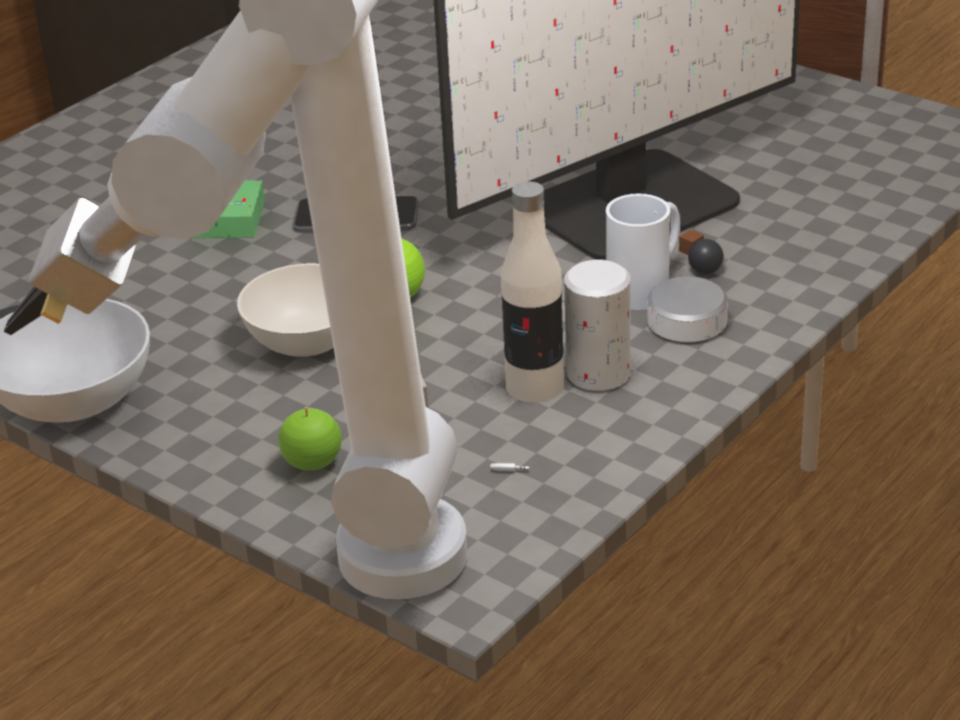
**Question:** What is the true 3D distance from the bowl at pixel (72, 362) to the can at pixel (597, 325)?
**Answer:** Approximately 0.56 m.

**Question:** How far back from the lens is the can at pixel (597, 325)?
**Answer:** Approximately 1.89 m.

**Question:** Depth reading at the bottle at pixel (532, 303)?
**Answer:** Approximately 1.86 m.

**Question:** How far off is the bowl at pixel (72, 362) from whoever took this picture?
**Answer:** Approximately 2.01 m.

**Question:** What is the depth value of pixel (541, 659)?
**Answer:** Approximately 2.92 m.

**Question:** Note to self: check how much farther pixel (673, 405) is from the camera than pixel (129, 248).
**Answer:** Approximately 0.37 m.

